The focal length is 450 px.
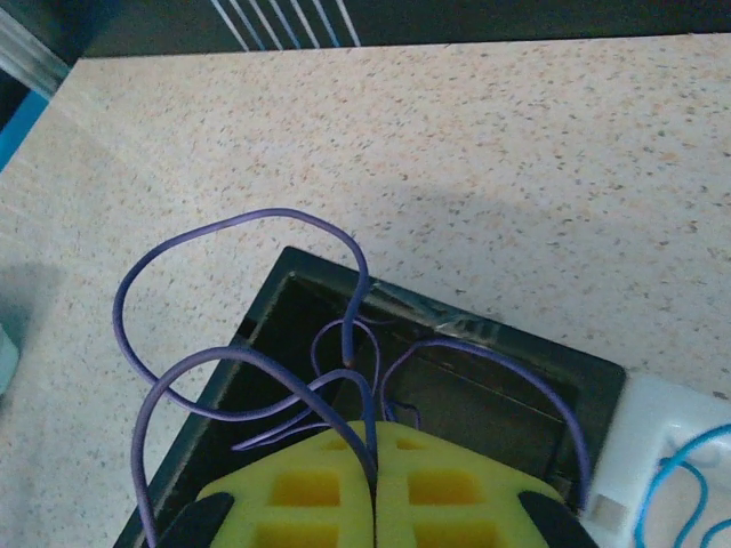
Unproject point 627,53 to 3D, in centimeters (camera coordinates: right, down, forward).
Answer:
(14.2, -12.3, 24.1)

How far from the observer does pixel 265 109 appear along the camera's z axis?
0.337m

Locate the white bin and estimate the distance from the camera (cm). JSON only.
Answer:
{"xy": [656, 400], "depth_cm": 10.8}

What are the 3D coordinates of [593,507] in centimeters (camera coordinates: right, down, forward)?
(5.4, 5.4, 10.5)

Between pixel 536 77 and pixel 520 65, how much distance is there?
1.4 cm

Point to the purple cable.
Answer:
[274, 211]

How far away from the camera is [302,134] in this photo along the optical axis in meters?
0.311

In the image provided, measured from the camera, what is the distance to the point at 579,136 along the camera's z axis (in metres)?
0.232

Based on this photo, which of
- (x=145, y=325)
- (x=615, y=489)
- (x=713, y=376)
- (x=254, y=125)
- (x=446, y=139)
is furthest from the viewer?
(x=254, y=125)

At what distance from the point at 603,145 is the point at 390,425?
203 millimetres

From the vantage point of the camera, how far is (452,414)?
19.8 cm

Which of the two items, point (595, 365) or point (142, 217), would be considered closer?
point (595, 365)

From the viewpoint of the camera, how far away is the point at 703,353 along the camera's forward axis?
175mm

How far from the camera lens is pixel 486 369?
0.517ft

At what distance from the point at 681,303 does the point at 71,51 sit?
0.613 metres

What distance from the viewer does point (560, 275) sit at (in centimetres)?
20.8

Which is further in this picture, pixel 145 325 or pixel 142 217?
pixel 142 217

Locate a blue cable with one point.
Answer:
(674, 458)

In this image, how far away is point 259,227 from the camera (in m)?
0.290

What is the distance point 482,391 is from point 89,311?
281 millimetres

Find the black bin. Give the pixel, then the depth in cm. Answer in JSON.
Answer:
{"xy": [548, 352], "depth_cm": 12.1}
